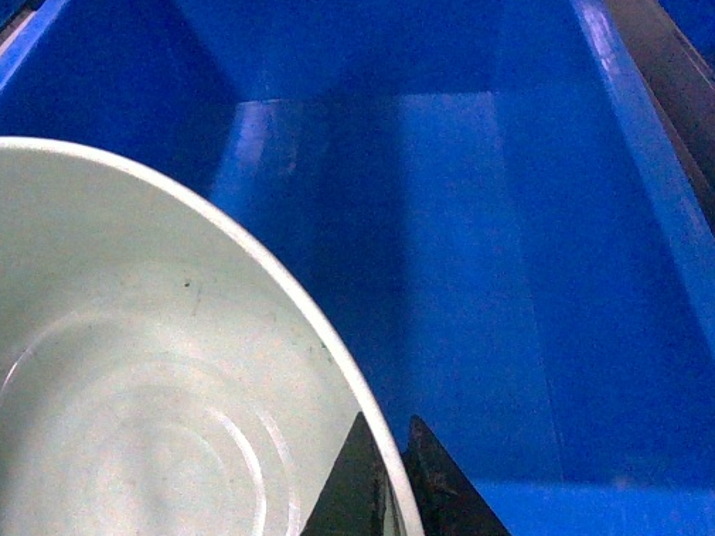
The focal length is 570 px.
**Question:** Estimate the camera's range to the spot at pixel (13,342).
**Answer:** 11.7cm.

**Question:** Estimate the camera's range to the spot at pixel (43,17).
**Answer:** 37.5cm.

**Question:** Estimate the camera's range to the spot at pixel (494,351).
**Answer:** 38.5cm.

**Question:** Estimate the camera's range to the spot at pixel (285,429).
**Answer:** 10.8cm.

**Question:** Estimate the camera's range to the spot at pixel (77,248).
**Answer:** 10.4cm.

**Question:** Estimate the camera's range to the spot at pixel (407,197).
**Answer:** 49.3cm.

